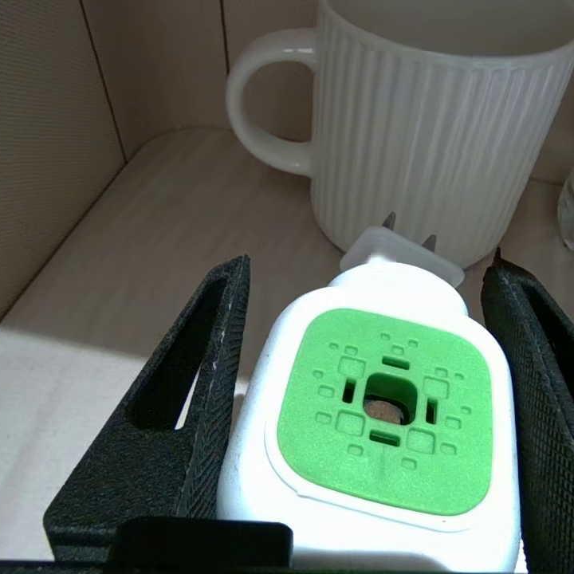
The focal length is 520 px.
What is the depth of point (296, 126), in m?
0.260
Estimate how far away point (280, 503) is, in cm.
7.1
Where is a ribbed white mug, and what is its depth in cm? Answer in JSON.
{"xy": [438, 128], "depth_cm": 17.7}
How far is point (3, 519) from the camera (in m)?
0.155
